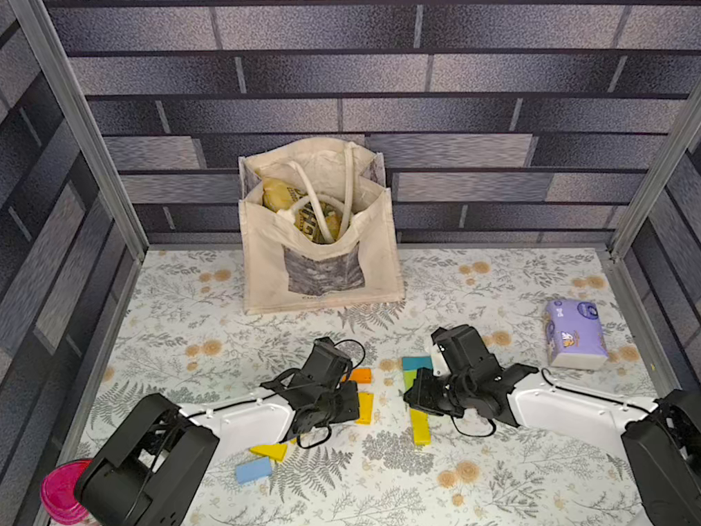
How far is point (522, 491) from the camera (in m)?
0.867
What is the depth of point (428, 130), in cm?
104.0
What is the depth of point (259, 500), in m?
0.856
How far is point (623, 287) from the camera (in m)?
1.210
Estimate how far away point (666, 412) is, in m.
0.508
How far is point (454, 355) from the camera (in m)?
0.746
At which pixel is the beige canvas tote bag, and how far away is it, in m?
(317, 215), 0.975 m
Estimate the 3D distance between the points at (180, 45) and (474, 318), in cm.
79.0
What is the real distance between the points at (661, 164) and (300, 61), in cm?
78.0
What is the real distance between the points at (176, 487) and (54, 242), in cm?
66.6
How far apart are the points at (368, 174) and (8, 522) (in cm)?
86.0
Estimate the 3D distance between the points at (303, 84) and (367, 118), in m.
0.144
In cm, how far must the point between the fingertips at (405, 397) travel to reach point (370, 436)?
9.8
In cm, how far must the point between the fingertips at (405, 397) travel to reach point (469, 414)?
14.0
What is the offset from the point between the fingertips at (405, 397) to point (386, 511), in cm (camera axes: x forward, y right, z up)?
-7.3, -3.9, -17.5
